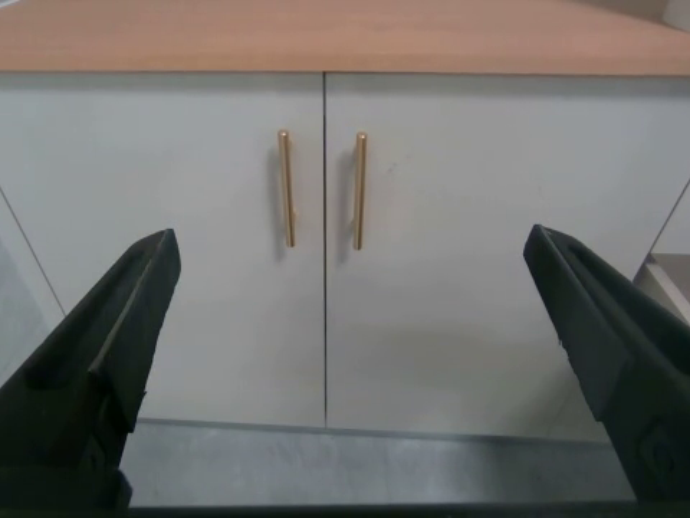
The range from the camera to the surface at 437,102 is 49 cm.
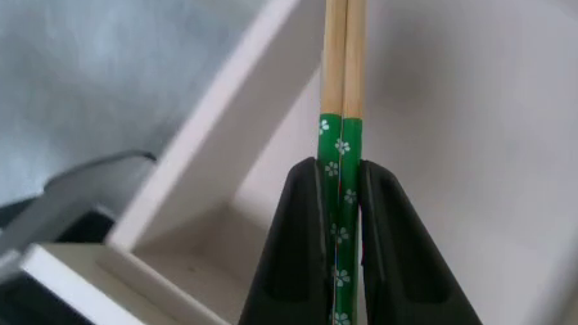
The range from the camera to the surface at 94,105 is 93 cm.
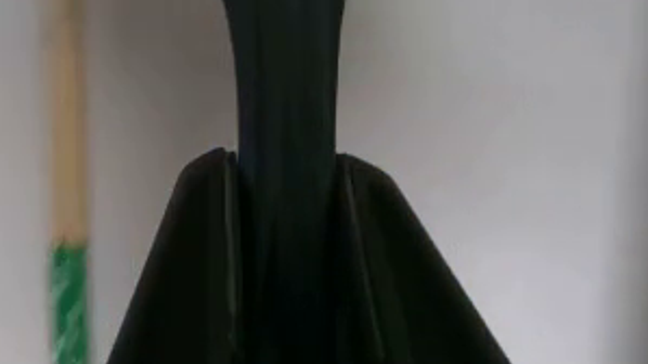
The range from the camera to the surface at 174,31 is 26 cm.
